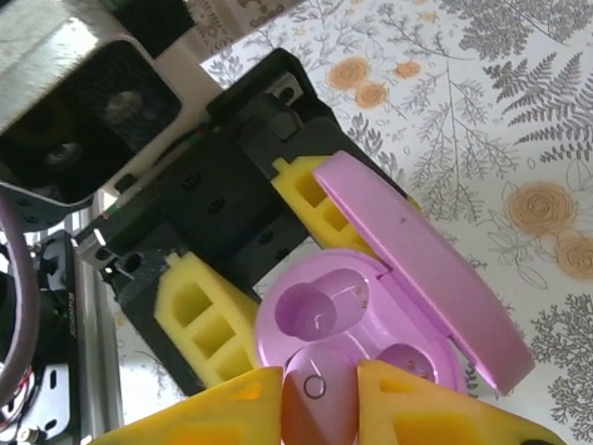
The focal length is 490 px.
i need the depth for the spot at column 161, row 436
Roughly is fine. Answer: It's 0.07m away.
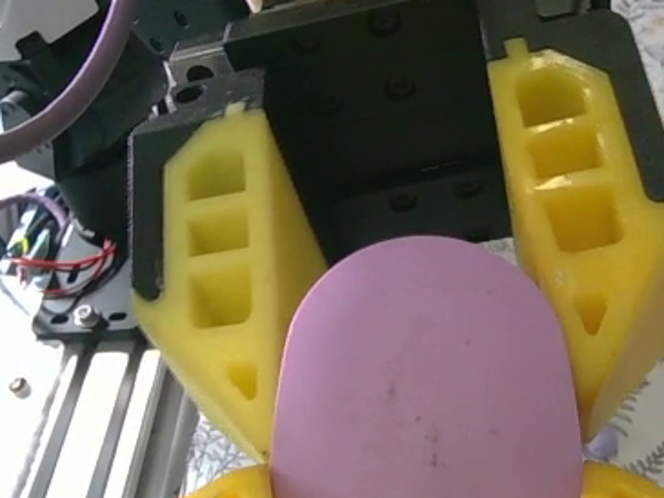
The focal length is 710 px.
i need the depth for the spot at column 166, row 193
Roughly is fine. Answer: It's 0.13m away.
